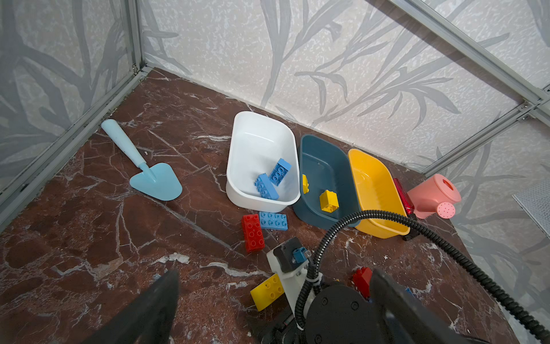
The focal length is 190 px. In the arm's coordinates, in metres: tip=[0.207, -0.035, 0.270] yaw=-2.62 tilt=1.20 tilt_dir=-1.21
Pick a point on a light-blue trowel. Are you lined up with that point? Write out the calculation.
Light-blue trowel: pixel (155, 178)
Where the gripper would land if lowered straight down: (202, 326)
Offset right in the picture ≈ -0.136 m
Offset up in the picture ≈ 0.209 m
Picture right, in the arm's axes = (cos(yaw), sin(yaw)) = (cos(-2.62), sin(-2.62)) = (-0.867, -0.498)
Picture up, in the arm's axes = (-sin(yaw), cos(yaw)) = (0.498, -0.867)
Move = offset right · picture right + offset up · picture up = -0.136 · (-0.867, -0.498) + 0.209 · (0.498, -0.867) = (0.222, -0.113) m
New position = tip + move = (0.207, -0.035) + (0.222, -0.113) = (0.429, -0.148) m
Distance to move = √(0.222² + (-0.113)²) = 0.249 m
Lined up (within 0.02 m)? 0.249 ≥ 0.02, so no
